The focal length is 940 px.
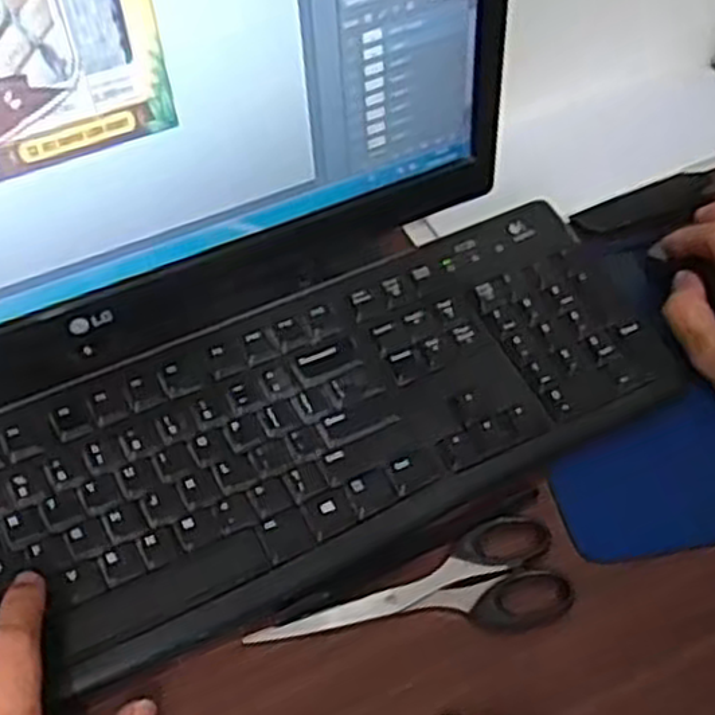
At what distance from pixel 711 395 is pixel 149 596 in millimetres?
308

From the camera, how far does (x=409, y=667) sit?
412 millimetres

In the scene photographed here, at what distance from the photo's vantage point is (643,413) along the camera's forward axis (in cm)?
49.4

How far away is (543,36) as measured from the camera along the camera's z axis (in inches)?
28.68

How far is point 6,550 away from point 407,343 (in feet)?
0.743

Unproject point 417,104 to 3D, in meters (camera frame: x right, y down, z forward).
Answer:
(0.028, -0.114, 0.460)

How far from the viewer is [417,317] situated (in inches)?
20.44

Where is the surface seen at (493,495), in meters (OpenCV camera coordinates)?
(0.069, 0.070, 0.470)

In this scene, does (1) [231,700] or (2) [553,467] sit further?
(2) [553,467]

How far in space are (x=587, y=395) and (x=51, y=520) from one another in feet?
0.907

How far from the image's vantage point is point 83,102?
0.385 m

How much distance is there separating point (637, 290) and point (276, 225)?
0.709 ft

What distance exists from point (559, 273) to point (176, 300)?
0.708 feet

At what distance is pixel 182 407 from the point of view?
48.2 cm

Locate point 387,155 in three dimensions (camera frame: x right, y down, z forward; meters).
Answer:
(0.015, -0.094, 0.471)

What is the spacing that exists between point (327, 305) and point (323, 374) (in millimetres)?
46

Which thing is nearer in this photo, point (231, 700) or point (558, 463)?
point (231, 700)

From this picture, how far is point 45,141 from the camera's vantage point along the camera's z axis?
15.23 inches

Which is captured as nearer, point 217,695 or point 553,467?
point 217,695

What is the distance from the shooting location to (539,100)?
2.445 feet

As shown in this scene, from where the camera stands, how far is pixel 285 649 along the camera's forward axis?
0.422m
